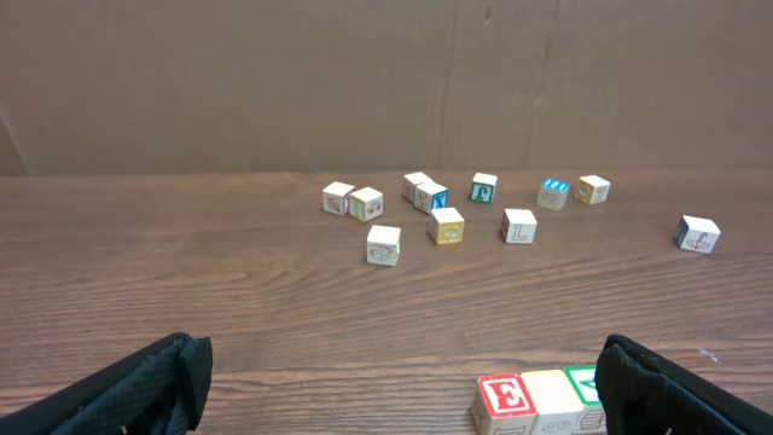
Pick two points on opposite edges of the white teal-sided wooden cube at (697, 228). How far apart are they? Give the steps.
Physical size ≈ 3.8 cm
Edge pixels: (694, 250), (699, 217)
Size in pixels = sqrt((699 - 694)^2 + (250 - 217)^2) = 33 px
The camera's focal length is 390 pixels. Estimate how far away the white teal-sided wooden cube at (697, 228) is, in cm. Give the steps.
Depth = focal length * physical size / size in pixels = 390 * 3.8 / 33 = 44.9 cm
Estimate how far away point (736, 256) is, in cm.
44.2
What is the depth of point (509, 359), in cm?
30.7
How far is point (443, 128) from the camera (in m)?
0.606
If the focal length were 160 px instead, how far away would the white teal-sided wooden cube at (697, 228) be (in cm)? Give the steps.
Depth = focal length * physical size / size in pixels = 160 * 3.8 / 33 = 18.4 cm
